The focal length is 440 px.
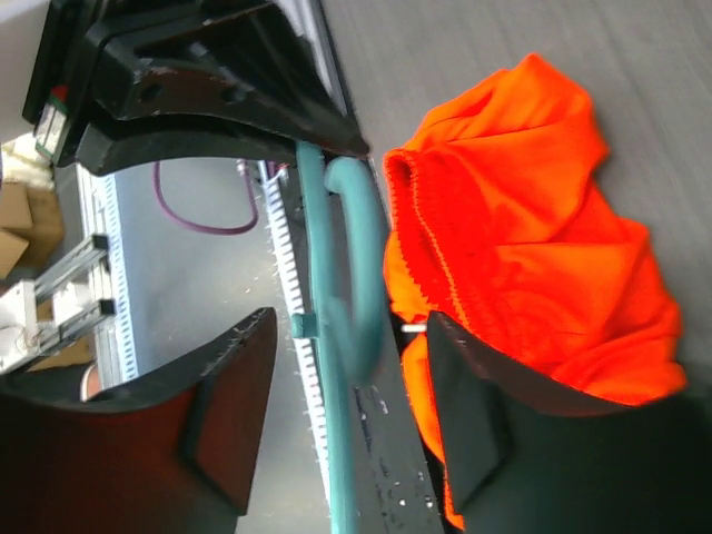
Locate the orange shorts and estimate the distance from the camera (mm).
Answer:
(534, 256), 321 mm

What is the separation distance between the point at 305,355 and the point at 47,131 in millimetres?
372

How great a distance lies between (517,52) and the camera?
14.69 inches

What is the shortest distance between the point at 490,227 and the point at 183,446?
0.301 meters

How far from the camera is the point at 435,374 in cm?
12.8

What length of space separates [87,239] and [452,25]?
670 mm

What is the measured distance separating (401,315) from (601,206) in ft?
0.619

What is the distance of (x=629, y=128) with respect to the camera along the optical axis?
32.3 centimetres

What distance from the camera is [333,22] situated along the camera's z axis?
0.497m

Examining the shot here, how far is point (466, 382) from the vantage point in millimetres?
93

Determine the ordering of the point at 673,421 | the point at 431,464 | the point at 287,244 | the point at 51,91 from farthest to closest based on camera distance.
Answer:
the point at 287,244, the point at 431,464, the point at 51,91, the point at 673,421

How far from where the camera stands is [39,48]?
12.9 cm

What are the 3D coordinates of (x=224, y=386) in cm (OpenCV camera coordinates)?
(-2.8, 2.5, 9.0)

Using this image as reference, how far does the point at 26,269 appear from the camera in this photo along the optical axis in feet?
8.716

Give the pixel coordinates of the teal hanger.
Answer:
(334, 467)

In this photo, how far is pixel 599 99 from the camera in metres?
0.335

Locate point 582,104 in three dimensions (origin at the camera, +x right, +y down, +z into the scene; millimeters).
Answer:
(158, -114, 304)

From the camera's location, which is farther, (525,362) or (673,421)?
(525,362)

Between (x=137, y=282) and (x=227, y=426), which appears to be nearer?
(x=227, y=426)
